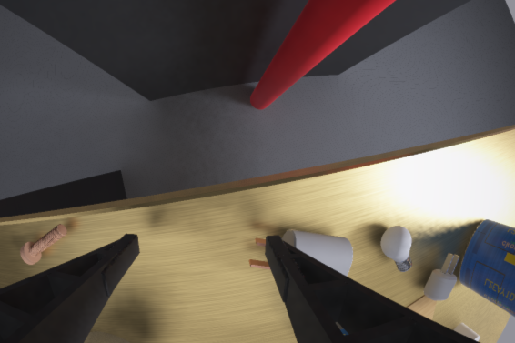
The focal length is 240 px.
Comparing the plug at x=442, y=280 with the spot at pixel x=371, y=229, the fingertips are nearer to the spot at pixel x=371, y=229.
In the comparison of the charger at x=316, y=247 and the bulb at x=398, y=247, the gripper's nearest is the charger.
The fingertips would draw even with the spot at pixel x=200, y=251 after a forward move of two centimetres.
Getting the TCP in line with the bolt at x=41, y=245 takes eleven centimetres to the left and one centimetre down.
